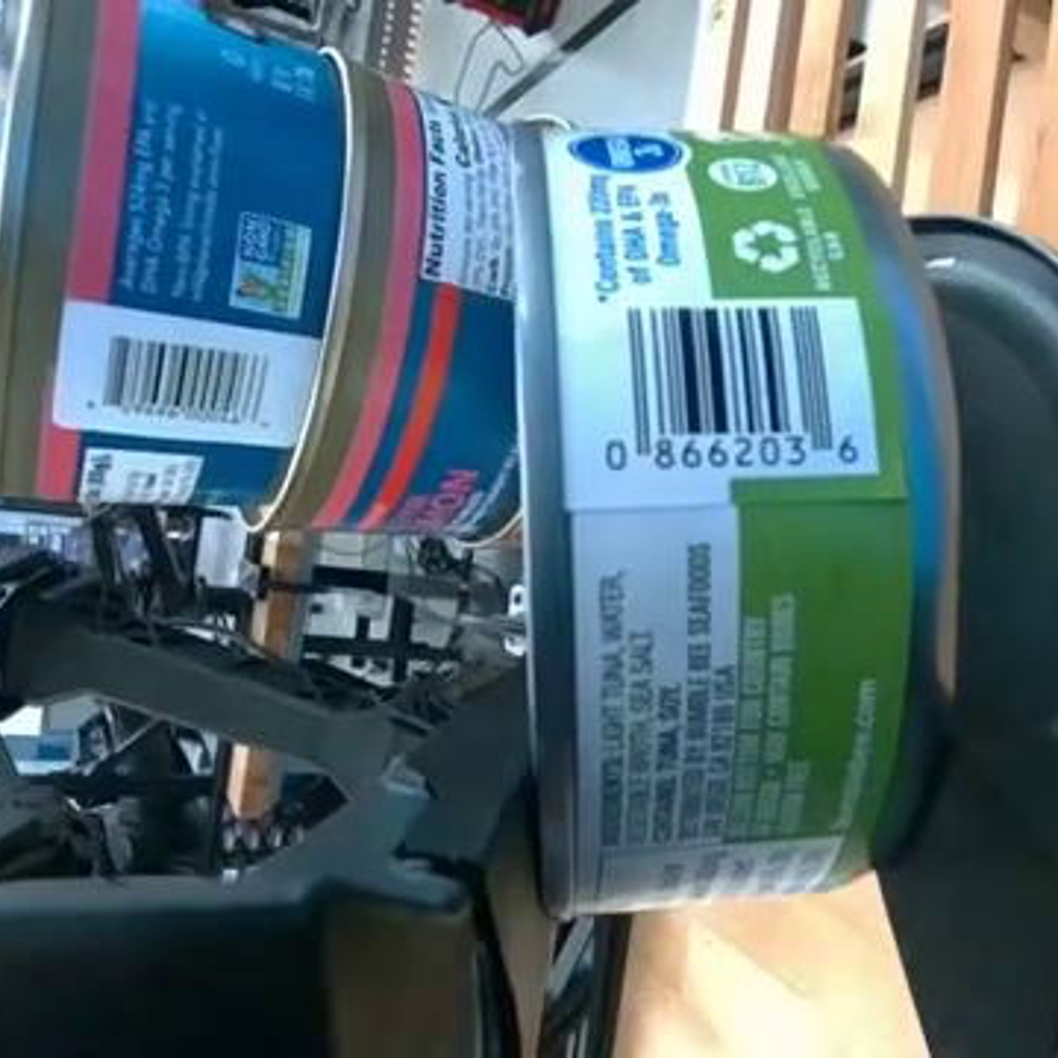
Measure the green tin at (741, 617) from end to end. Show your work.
Real size ≈ 7.0 cm
Opposite edges: (726, 136), (751, 891)
Size in pixels = sqrt((751 - 726)^2 + (891 - 136)^2) = 755 px
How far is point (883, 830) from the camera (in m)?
0.087
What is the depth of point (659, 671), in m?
0.076
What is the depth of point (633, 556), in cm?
7.4
